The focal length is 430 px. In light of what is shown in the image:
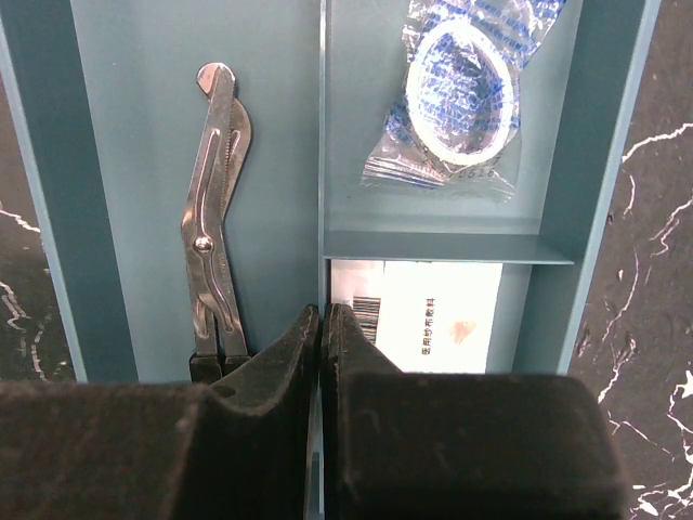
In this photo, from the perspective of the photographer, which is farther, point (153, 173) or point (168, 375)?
point (168, 375)

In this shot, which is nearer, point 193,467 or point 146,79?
point 193,467

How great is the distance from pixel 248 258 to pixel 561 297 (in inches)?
4.23

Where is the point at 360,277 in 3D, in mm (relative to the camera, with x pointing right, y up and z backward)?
(4, -5, -145)

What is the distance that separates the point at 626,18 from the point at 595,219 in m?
0.06

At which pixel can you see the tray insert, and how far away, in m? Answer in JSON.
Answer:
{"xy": [131, 130], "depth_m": 0.139}

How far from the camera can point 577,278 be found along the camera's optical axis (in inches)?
5.34

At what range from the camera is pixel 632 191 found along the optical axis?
0.564ft

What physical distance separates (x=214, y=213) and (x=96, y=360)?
6.5 centimetres

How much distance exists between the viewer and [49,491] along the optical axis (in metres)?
0.03

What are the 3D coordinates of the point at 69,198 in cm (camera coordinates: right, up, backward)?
(-8.4, 2.0, -12.7)

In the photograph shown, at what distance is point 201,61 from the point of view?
13.5cm

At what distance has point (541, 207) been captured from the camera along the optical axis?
0.474ft

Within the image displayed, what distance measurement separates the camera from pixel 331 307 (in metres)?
0.14

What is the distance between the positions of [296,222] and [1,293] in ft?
0.46

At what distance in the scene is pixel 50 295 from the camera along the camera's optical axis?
0.18 metres

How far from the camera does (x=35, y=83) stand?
0.11 metres

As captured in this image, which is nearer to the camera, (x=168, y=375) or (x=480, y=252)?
(x=480, y=252)
